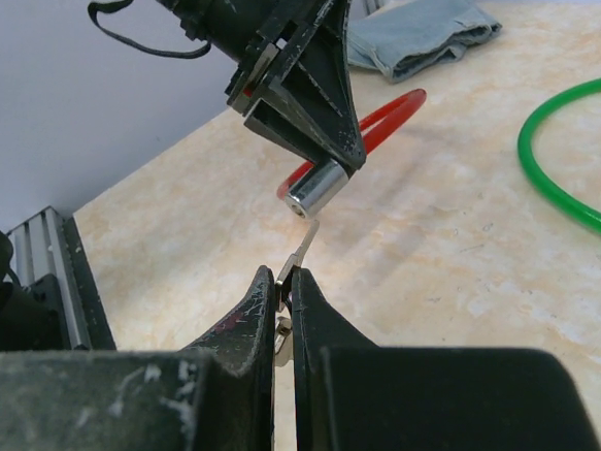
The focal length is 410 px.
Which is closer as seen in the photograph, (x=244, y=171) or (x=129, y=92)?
(x=244, y=171)

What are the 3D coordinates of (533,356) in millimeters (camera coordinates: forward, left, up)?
(35, -20, -11)

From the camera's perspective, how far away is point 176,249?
1.521 feet

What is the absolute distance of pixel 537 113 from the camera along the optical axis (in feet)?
1.288

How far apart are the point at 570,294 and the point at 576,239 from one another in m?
0.050

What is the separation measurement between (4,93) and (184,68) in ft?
0.870

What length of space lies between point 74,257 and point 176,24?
0.399 metres

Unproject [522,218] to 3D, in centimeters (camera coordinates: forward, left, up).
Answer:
(32.5, -18.0, 0.6)

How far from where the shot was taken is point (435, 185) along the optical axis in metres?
0.387

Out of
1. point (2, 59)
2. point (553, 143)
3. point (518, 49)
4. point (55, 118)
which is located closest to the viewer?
point (553, 143)

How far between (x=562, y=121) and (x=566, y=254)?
0.167 metres

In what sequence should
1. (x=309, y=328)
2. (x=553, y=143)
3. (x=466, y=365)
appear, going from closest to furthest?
(x=466, y=365) → (x=309, y=328) → (x=553, y=143)

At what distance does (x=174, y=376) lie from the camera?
0.033 metres

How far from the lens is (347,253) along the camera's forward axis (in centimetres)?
36.7

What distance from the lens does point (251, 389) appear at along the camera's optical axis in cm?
4.6

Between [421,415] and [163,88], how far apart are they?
73.9 centimetres

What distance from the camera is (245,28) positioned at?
0.797 ft

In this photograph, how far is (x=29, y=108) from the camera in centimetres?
59.6

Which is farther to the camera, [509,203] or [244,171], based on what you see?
[244,171]

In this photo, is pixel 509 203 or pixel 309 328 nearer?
pixel 309 328

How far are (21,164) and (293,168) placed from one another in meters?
0.447

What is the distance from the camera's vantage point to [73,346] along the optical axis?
0.408 meters

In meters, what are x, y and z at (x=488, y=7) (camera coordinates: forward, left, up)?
(0.613, -0.290, 0.336)
